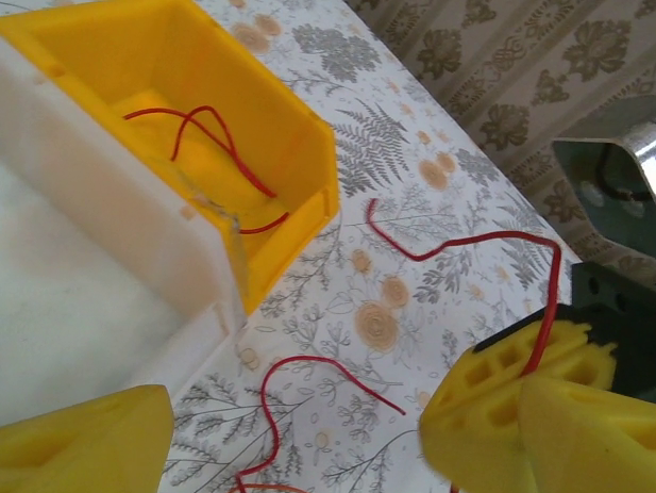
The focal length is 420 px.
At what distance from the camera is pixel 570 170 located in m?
0.137

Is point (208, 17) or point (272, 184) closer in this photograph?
point (208, 17)

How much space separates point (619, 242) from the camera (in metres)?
0.141

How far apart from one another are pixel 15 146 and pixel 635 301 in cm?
28.6

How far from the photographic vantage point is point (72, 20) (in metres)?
0.213

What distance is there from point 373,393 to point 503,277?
0.225 m

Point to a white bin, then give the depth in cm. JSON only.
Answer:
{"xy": [88, 239], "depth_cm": 23.8}

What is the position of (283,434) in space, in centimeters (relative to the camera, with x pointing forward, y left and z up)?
(24.5, 2.7, -11.2)

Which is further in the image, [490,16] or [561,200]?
[561,200]

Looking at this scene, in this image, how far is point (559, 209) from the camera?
1.922 ft

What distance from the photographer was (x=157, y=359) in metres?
0.191

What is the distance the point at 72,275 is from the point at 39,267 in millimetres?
16

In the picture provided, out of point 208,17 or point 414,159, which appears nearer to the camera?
point 208,17

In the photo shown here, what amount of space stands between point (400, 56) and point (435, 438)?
60.9 centimetres

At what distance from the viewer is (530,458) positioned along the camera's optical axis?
0.089 m

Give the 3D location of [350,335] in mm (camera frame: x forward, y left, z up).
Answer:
(303, -16, -66)

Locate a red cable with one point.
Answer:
(470, 241)

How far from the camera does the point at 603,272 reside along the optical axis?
0.157m

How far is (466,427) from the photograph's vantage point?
0.122 m
